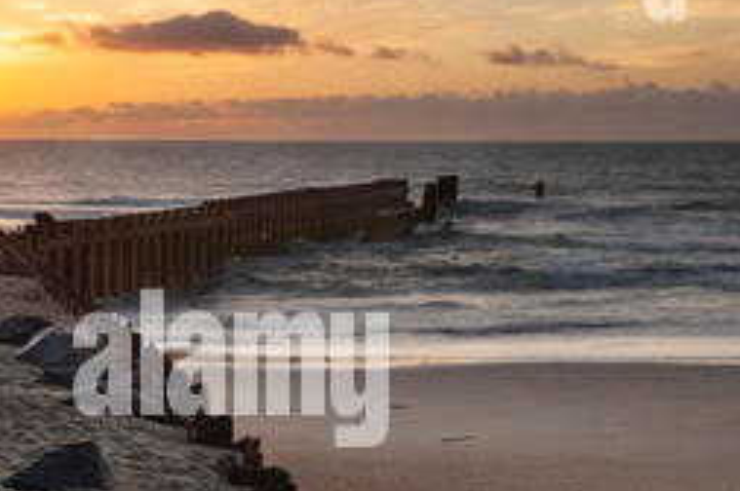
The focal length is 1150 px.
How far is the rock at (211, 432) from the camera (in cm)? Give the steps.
Opposite edges: (187, 430), (235, 430)
True span ~ 35.5 cm
Span in the image = 235 - 187 = 48 px
Distance from the camera = focal length * true span / span in the image = 1150 * 35.5 / 48 = 850.5 cm
